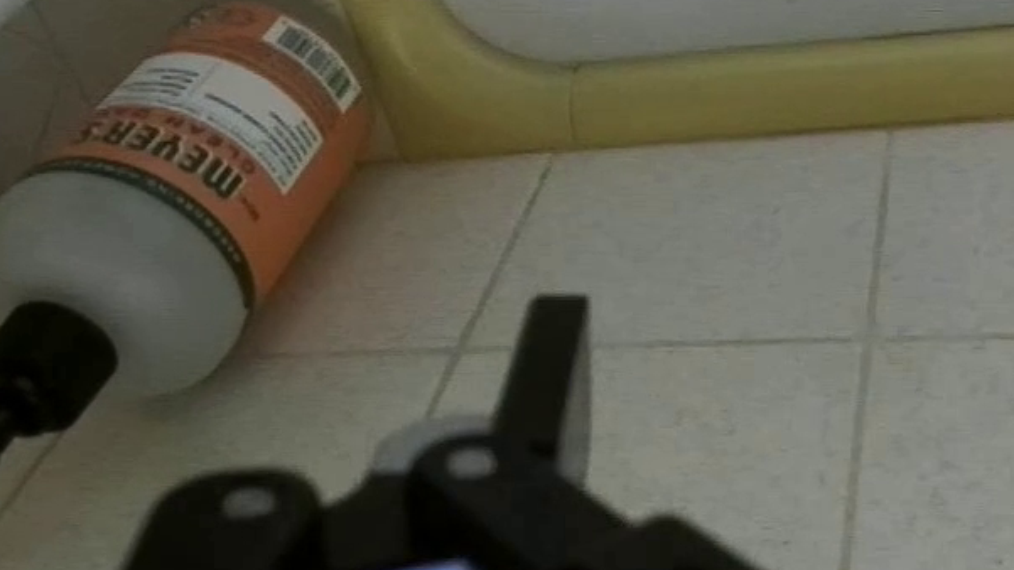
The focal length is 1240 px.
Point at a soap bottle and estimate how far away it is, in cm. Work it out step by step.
Pixel: (144, 235)
Opposite edges: (23, 178), (209, 371)
Apparent size = √((209 - 23)² + (371 - 178)²) = 268 px
Actual size ≈ 6.5 cm
Distance from the camera = focal length × actual size / apparent size = 1240 × 6.5 / 268 = 30.1 cm
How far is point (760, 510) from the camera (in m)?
0.267
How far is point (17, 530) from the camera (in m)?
0.310
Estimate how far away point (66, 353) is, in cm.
29.1
